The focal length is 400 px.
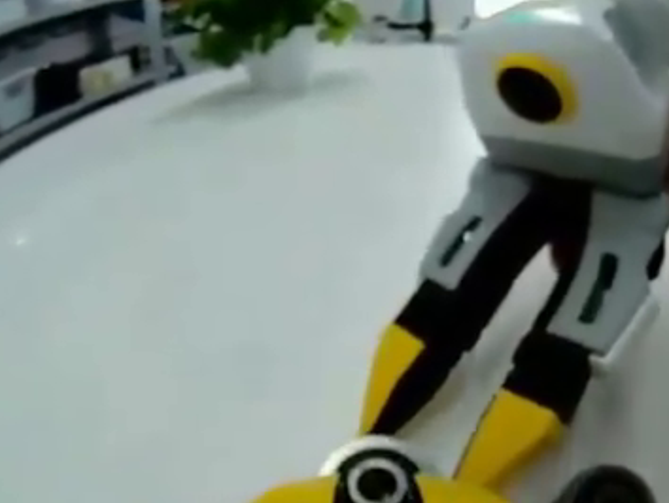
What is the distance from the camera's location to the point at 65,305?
0.775ft

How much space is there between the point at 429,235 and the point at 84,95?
233.1 cm

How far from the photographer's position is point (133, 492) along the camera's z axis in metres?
0.130

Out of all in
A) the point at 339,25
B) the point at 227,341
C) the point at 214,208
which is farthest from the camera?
the point at 339,25

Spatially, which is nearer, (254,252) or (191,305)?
(191,305)

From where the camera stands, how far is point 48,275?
0.890 ft

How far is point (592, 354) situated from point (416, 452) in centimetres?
6.9

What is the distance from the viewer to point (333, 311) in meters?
0.215

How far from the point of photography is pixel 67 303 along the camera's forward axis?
23.9 centimetres

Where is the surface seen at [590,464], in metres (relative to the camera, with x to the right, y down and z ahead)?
(0.105, 0.086, 0.124)

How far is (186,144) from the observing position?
1.638 feet

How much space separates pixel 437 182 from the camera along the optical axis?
13.54 inches

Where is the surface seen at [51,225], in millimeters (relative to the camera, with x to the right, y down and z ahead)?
(-299, -34, 349)

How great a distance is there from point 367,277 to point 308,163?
19.5cm

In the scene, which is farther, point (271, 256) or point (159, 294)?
point (271, 256)

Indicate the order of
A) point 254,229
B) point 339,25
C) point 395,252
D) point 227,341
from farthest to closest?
1. point 339,25
2. point 254,229
3. point 395,252
4. point 227,341

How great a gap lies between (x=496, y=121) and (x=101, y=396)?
21.8 centimetres

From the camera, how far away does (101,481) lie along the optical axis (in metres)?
0.133

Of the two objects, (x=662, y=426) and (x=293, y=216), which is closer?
(x=662, y=426)

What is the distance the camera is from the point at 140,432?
0.155m

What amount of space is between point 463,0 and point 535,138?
5.489 m

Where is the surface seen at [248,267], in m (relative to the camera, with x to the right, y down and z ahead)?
(-0.055, 0.010, 0.254)

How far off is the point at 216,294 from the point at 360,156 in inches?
9.10
